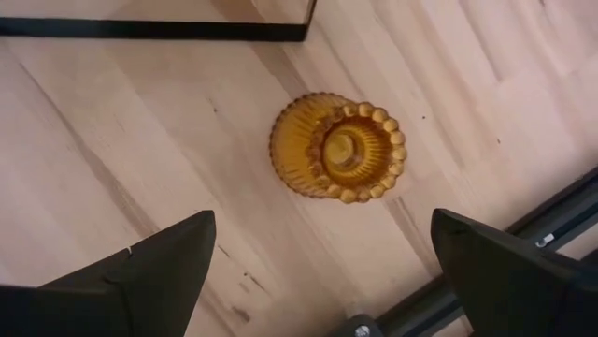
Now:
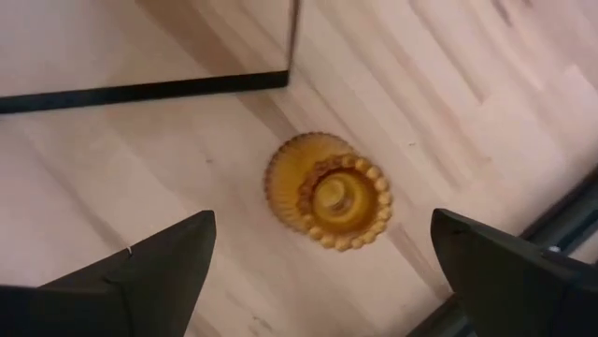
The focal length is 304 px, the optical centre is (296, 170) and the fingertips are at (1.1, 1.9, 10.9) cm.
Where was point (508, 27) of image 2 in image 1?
[540, 5]
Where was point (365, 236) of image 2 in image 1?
[373, 190]
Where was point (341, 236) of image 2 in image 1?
[349, 189]
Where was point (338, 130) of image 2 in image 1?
[351, 94]
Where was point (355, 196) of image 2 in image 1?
[366, 152]
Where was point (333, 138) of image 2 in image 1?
[344, 100]
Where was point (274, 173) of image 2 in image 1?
[281, 129]
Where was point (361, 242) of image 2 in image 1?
[368, 196]
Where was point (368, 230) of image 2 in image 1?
[377, 185]
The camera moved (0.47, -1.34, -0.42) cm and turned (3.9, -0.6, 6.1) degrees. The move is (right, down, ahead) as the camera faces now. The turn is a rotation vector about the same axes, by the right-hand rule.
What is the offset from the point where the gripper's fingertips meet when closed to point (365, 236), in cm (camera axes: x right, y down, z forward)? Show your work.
Same point in image 1: (373, 190)
Lens distortion: small
Without the rotation = (373, 190) rotated by (-3.9, 0.6, -6.1) degrees = (380, 202)
Disparity in y = 202 - 236 = -34 px
Pixels from centre = 202 - 170 = 32 px
Depth = (focal length * move down - pixels from centre * move ahead) / disparity = (304 * (-1.34) - 32 * (-0.42)) / (-34) = (-407.36 - (-13.44)) / (-34) = -393.92 / (-34) = 11.6 cm
Right of the camera = (x - centre x) * depth / focal length = (365 - 296) * 11.6 / 304 = 2.6 cm
Down from the camera = (y - centre y) * depth / focal length = (236 - 170) * 11.6 / 304 = 2.5 cm
From the fingertips = (right, down, depth) - fingertips = (2.6, 2.5, 11.6) - (1.1, 1.9, 10.9) = (1.5, 0.6, 0.7) cm
Would the fingertips close on that exact spot? yes
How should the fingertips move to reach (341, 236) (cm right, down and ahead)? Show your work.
Same point in image 1: (349, 189)
Lens distortion: small
Without the rotation = (349, 189) rotated by (-3.9, 0.6, -6.1) degrees = (355, 204)
Disparity in y = 204 - 236 = -32 px
Pixels from centre = 204 - 170 = 34 px
Depth = (focal length * move down - pixels from centre * move ahead) / disparity = (304 * (-1.34) - 34 * (-0.42)) / (-32) = (-407.36 - (-14.28)) / (-32) = -393.08 / (-32) = 12.3 cm
Right of the camera = (x - centre x) * depth / focal length = (341 - 296) * 12.3 / 304 = 1.8 cm
Down from the camera = (y - centre y) * depth / focal length = (236 - 170) * 12.3 / 304 = 2.7 cm
From the fingertips = (right, down, depth) - fingertips = (1.8, 2.7, 12.3) - (1.1, 1.9, 10.9) = (0.7, 0.8, 1.4) cm
Would the fingertips close on that exact spot? maybe
